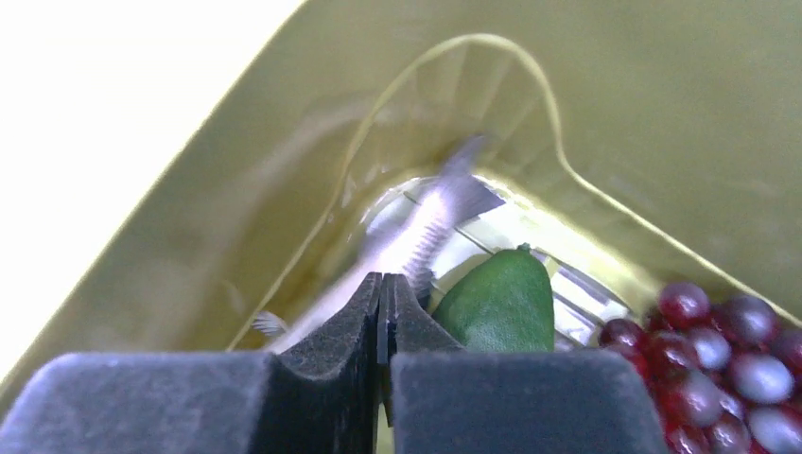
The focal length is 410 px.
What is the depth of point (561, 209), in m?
0.212
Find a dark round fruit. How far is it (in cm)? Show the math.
Location: (683, 303)
Edges: (673, 283), (693, 324)
Size in the image = √((693 - 673)² + (324 - 283)²) = 46 px
Actual size ≈ 2.0 cm
Depth = focal length · actual size / size in the image = 410 · 2.0 / 46 = 17.8 cm
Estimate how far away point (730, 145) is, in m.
0.122
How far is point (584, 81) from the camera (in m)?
0.131
